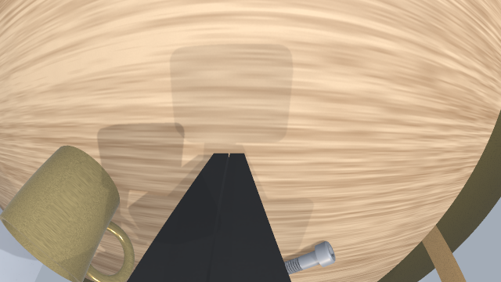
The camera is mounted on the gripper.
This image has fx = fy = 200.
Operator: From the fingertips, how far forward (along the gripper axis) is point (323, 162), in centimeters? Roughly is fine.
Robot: Still 2 centimeters.
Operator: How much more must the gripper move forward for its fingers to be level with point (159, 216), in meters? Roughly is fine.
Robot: 0.02 meters or so.
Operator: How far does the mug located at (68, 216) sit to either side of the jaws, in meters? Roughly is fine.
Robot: It's 0.10 meters left.
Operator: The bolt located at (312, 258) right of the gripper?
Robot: Yep.
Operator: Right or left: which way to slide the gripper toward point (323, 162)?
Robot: Point (323, 162)? right.
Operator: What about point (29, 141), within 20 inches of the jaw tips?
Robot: Yep.
